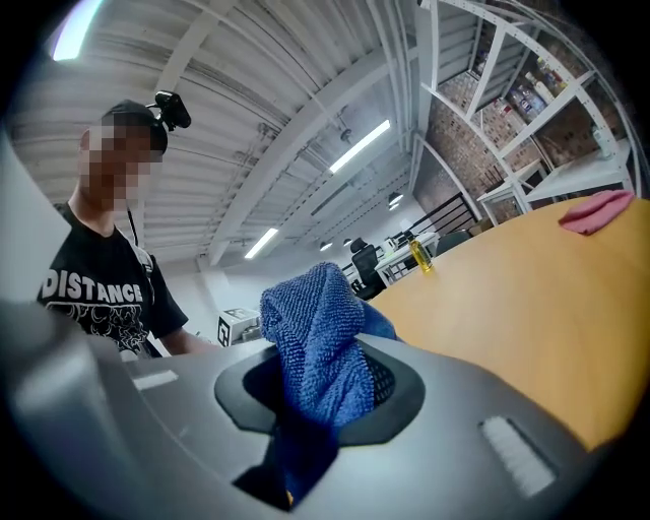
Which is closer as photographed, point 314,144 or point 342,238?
point 314,144

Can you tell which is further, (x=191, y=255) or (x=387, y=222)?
(x=387, y=222)

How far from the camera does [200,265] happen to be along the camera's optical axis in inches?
120.69

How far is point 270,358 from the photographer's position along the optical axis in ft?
0.238

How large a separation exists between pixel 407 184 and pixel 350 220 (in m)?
2.291

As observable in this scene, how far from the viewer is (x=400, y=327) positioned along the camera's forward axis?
0.365 meters

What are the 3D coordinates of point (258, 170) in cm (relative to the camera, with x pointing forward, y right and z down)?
(201.5, -99.2, -130.1)

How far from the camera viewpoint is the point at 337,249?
5638 millimetres

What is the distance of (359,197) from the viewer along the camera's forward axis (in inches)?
187.88

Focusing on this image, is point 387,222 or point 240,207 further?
point 387,222

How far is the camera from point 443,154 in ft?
7.343

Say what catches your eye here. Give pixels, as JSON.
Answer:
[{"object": "blue cloth", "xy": [317, 349]}]

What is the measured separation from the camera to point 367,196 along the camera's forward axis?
473.8 cm

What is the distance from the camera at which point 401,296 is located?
1.875 feet

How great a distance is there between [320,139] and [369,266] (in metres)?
2.301

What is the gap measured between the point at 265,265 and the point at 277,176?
3.037 meters

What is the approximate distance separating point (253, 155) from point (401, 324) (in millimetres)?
2561

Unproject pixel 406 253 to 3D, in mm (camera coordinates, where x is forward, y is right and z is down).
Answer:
(1615, 936, -35)
